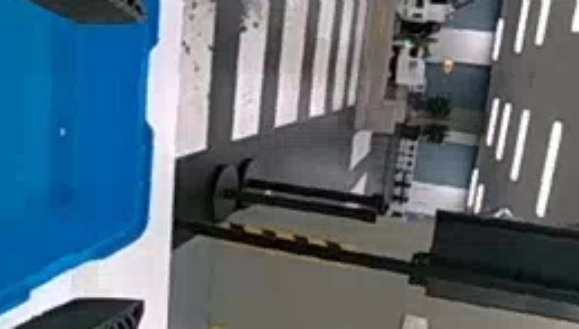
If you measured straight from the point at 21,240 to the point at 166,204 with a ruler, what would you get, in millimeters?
280 mm
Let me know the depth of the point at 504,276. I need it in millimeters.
1645 mm
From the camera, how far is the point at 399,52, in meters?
9.185 m
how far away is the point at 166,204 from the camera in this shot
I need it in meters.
0.711 m
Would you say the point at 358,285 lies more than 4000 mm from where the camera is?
no
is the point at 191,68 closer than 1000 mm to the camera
no
